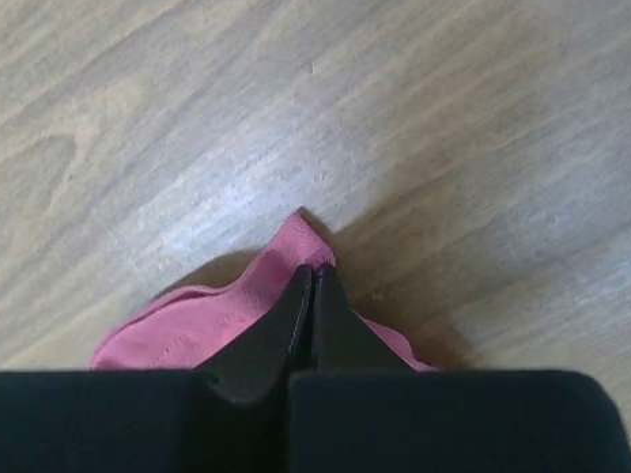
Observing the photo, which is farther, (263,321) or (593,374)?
(593,374)

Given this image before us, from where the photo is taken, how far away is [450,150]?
13.3 cm

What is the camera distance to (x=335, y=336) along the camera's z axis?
0.096 metres

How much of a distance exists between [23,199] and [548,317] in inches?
6.34

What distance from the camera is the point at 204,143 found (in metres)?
0.149

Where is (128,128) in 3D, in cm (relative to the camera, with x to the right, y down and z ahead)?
(-5.3, -3.1, 15.3)

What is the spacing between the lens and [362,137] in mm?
138

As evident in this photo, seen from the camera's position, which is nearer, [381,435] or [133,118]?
[381,435]

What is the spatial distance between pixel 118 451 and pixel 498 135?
0.388 feet

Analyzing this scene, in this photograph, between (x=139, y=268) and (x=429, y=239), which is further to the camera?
(x=139, y=268)

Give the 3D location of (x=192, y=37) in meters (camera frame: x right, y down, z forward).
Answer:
(-0.033, -0.053, 0.140)

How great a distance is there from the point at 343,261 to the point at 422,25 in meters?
0.066

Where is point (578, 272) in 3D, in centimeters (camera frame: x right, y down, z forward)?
(6.8, 0.9, 13.5)

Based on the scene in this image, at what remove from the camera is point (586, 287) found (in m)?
0.136

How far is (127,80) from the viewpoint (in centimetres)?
14.8

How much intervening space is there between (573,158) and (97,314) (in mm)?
151

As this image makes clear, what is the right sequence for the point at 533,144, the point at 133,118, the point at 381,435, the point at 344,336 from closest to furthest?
the point at 381,435
the point at 344,336
the point at 533,144
the point at 133,118

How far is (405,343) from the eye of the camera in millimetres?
152

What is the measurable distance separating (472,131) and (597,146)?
0.030 meters

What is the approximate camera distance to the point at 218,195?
0.503 feet

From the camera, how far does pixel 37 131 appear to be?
6.34 inches

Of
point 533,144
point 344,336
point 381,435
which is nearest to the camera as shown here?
point 381,435

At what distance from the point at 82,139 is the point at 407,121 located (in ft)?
0.313
